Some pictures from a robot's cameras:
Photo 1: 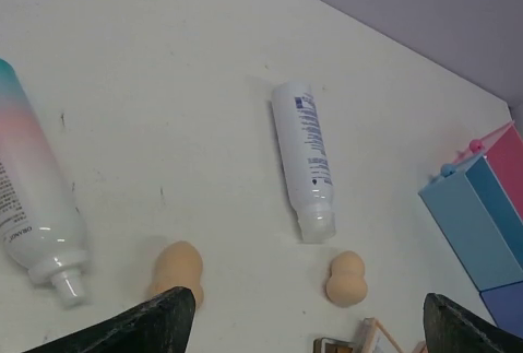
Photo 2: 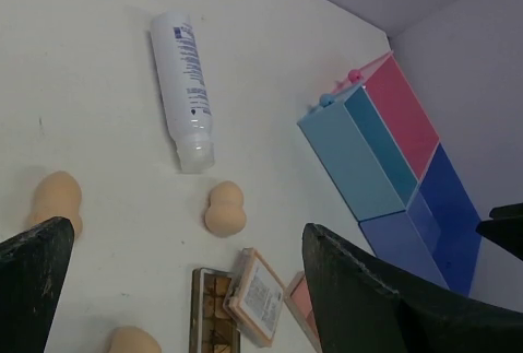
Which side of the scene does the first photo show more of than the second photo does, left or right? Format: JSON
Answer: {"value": "left"}
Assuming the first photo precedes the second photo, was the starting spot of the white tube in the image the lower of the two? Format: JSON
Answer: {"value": "yes"}
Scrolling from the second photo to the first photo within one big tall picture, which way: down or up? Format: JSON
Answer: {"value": "up"}
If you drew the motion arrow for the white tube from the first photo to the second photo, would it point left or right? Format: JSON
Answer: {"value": "left"}
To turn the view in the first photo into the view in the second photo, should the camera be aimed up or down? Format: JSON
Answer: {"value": "down"}
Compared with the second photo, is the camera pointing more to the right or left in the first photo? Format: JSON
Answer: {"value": "left"}
